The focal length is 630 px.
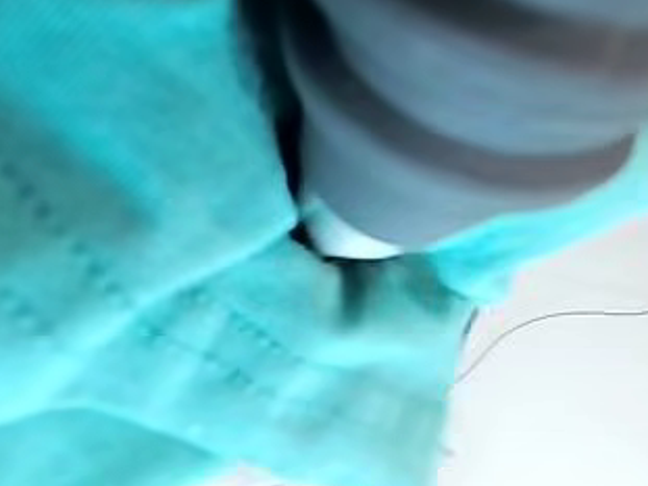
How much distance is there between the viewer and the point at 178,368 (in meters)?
0.092

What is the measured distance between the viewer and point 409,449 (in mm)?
128

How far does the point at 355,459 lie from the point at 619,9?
0.085 meters

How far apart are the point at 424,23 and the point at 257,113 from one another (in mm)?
27

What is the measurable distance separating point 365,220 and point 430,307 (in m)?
0.038

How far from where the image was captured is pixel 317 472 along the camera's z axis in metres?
0.113

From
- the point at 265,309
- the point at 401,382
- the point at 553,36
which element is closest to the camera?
the point at 553,36

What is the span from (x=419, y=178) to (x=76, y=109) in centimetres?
4.3

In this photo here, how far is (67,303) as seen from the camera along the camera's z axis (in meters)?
0.077

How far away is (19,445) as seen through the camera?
0.310 ft

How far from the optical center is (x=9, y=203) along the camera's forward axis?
0.073 meters

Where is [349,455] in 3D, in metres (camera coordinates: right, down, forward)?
(0.004, 0.037, 0.117)

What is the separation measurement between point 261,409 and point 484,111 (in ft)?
0.186

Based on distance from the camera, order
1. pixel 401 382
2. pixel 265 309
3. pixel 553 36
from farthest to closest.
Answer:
pixel 401 382, pixel 265 309, pixel 553 36

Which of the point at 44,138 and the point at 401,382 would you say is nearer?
the point at 44,138

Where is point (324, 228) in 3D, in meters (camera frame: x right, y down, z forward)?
(0.000, -0.002, 0.090)

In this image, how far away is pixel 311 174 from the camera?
0.279 ft

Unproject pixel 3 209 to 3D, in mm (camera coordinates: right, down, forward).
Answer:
(-39, -4, 73)

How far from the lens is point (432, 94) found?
71 millimetres

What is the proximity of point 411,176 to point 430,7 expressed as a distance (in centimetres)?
2.2

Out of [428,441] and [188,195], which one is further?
[428,441]

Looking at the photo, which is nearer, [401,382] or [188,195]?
[188,195]

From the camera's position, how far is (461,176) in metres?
0.079
